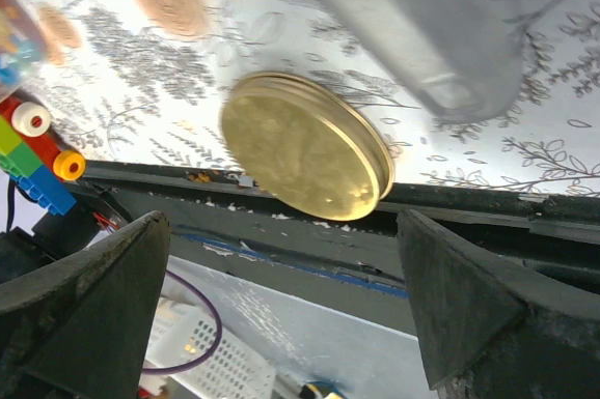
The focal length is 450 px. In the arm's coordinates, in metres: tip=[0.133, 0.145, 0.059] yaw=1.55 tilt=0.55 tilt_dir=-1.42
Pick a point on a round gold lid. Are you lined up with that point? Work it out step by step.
Round gold lid: pixel (308, 148)
Spot straight below the gripper: (346, 123)
Gap right in the image ≈ -0.014 m
Gap up in the image ≈ -0.020 m
Image right, in the arm's axes = (cos(yaw), sin(yaw)) = (cos(1.55), sin(1.55)) = (0.021, 1.000)
Image up, in the arm's axes = (-sin(yaw), cos(yaw)) = (-1.000, 0.021)
Move = gap right · image right + gap up · image up = -0.014 · (0.021, 1.000) + (-0.020) · (-1.000, 0.021) = (0.020, -0.014) m
Goal = tip + move = (0.133, 0.145) + (0.020, -0.014) = (0.153, 0.131) m
Distance to move = √(0.020² + (-0.014)²) = 0.024 m
Lined up (within 0.02 m)? 0.024 ≥ 0.02, so no
